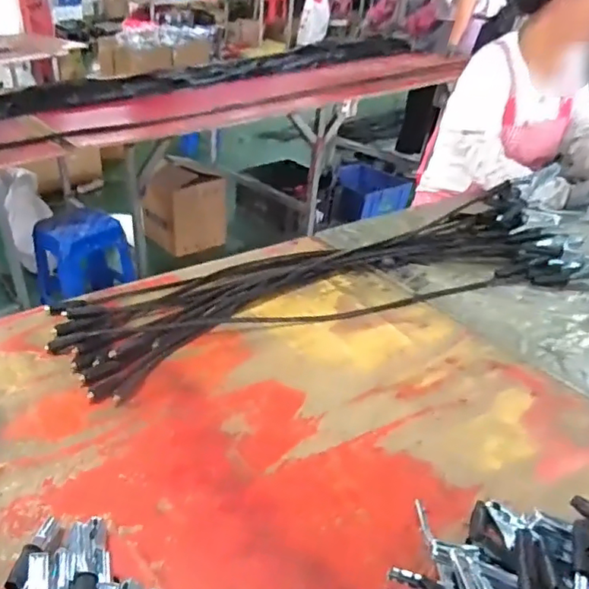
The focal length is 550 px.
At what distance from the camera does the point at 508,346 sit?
3.501 ft

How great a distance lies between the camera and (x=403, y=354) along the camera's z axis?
101.4cm

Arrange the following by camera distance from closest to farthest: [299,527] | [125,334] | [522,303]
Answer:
[299,527]
[125,334]
[522,303]

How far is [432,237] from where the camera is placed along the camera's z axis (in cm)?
140.5

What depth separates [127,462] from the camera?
28.23 inches

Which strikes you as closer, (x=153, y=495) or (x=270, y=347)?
(x=153, y=495)

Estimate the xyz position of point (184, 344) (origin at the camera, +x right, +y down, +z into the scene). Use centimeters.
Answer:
(-20.1, 9.4, 97.2)

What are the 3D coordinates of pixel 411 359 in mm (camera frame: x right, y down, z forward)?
(192, 124, 999)

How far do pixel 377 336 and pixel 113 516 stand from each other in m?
0.606

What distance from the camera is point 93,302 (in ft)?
3.536

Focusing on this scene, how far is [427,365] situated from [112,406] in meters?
0.535

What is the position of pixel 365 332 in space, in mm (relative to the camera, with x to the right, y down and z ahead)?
(122, 83, 1073)

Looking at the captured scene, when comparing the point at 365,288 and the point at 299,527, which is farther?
the point at 365,288

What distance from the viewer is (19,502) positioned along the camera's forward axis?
633 mm

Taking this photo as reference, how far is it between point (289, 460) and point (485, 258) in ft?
2.524

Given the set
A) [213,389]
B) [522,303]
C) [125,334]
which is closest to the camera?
[213,389]

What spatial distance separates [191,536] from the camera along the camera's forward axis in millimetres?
610

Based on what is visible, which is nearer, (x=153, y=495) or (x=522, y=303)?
(x=153, y=495)

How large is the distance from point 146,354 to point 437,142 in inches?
53.08

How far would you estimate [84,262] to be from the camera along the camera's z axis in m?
2.475

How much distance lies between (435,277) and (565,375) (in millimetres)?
360

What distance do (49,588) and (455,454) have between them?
0.576 m

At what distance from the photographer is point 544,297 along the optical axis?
1.240 metres
